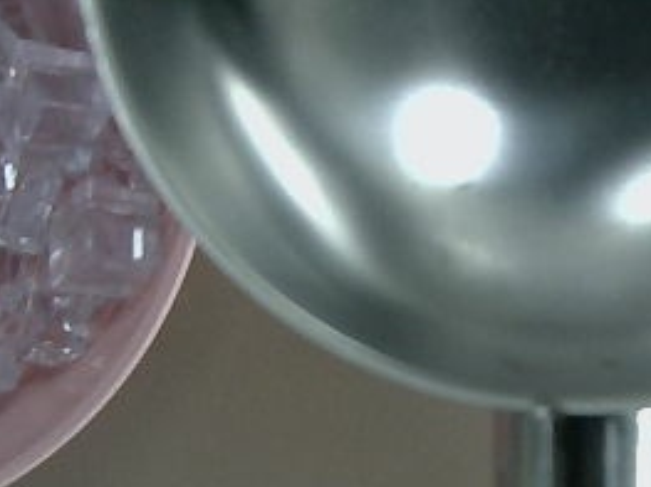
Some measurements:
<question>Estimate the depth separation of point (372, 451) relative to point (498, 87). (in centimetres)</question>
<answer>21.4 centimetres</answer>
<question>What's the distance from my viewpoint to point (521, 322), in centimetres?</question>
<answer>12.3 centimetres</answer>
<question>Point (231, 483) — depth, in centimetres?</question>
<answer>35.2 centimetres</answer>
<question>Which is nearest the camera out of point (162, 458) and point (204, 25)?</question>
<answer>Point (204, 25)</answer>
